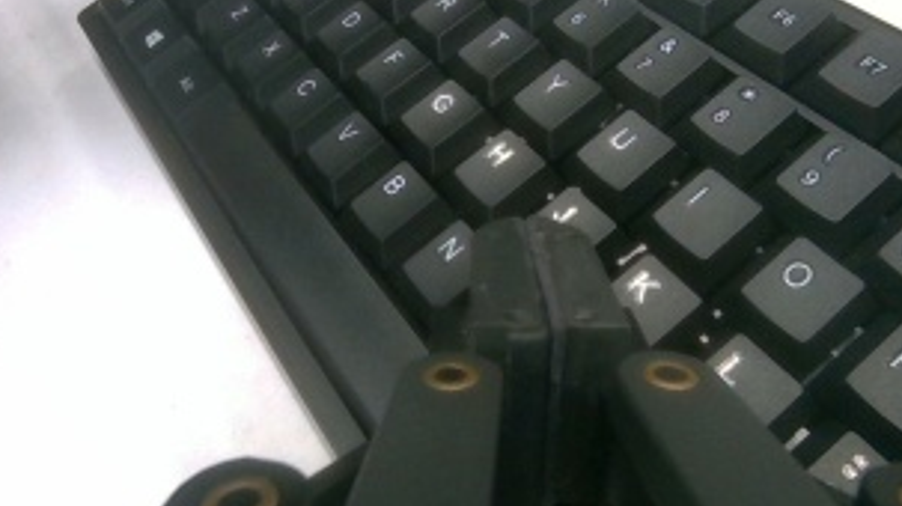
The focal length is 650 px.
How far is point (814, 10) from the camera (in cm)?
12.2
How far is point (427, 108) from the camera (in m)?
0.134
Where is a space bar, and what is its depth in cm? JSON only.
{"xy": [358, 337], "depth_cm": 11.6}
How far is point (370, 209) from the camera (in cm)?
12.6
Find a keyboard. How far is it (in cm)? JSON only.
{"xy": [433, 52], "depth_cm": 14.6}
